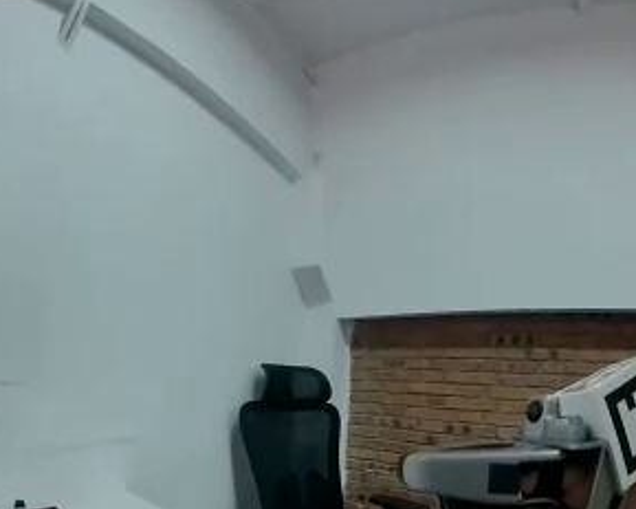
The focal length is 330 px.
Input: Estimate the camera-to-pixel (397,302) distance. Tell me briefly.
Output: Around 1.58 m.
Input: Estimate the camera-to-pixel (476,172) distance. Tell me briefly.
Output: Around 1.67 m.
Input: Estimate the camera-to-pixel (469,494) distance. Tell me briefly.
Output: Around 0.19 m.
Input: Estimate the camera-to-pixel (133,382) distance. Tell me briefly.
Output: Around 0.70 m.
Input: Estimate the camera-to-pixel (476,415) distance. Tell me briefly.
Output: Around 1.42 m.
